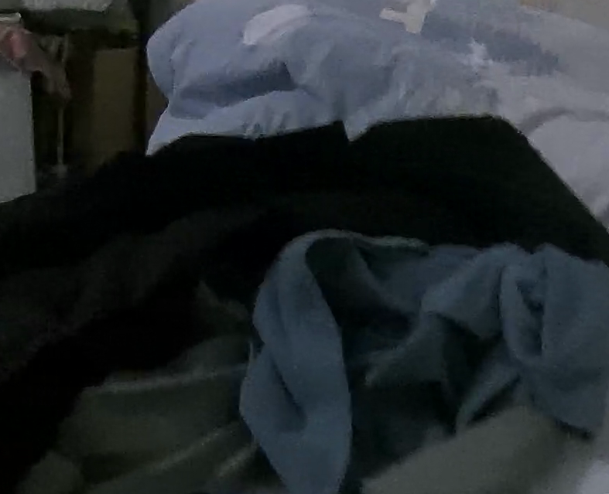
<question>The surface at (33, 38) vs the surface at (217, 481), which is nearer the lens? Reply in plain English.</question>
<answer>Closer: the surface at (217, 481)</answer>
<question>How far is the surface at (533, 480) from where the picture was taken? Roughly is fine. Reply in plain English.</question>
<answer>Roughly 22 cm from the viewpoint.</answer>
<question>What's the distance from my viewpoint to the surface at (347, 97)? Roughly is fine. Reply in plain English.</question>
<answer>About 58 cm.</answer>
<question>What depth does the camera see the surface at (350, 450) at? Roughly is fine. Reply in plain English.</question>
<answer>21 cm, roughly.</answer>
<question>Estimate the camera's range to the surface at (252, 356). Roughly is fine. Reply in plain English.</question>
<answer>I'd say 26 cm.</answer>
